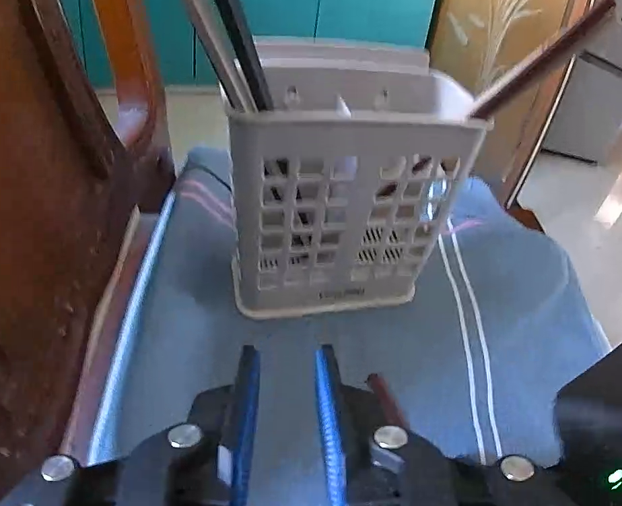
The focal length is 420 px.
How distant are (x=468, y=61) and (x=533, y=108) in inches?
15.34

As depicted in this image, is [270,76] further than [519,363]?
No

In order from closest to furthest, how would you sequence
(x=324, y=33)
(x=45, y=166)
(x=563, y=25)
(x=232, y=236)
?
1. (x=45, y=166)
2. (x=232, y=236)
3. (x=563, y=25)
4. (x=324, y=33)

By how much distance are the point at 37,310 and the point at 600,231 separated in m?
1.714

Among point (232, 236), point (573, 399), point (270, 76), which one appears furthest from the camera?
point (232, 236)

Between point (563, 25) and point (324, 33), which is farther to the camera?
point (324, 33)

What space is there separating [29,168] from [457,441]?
0.930 feet

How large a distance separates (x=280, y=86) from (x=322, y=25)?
1296mm

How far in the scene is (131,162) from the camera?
9.91 inches

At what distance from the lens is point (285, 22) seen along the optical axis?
128.5cm

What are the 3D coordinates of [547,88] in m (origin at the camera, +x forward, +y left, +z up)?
(0.810, -0.566, 0.388)

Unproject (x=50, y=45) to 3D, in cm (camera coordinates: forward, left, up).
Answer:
(14.8, 12.1, 9.9)

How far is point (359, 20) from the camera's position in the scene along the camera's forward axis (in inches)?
51.53

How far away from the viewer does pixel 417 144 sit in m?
0.192

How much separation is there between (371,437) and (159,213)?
0.325 m

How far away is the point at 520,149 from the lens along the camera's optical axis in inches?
36.91

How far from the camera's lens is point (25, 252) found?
143 millimetres

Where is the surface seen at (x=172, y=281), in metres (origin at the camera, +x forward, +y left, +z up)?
(0.268, 0.093, -0.019)

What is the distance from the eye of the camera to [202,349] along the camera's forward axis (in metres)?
0.257

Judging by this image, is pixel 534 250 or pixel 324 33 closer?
pixel 534 250

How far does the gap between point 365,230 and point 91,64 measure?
1.461m

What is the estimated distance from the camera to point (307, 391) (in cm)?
25.1

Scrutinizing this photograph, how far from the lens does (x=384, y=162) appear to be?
0.643ft
